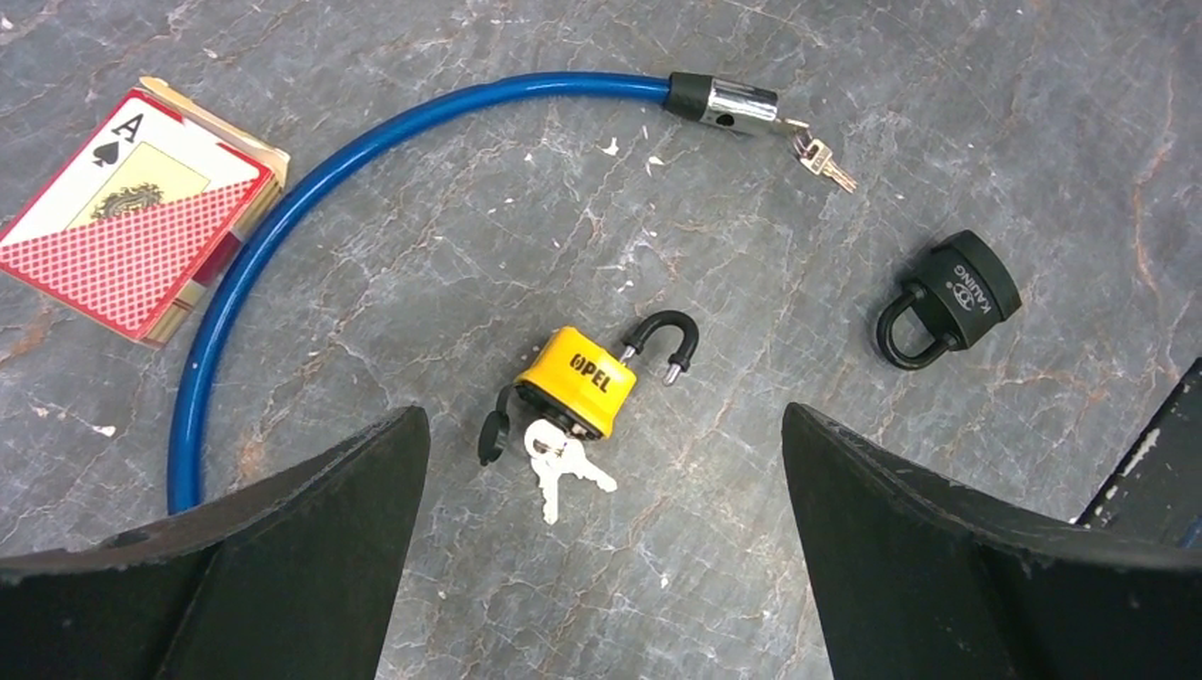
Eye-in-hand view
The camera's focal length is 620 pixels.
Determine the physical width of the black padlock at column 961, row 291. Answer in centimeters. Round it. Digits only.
5

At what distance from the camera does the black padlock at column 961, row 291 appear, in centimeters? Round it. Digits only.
35

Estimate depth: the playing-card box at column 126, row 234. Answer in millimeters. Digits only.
249

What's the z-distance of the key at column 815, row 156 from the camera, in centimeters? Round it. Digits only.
36

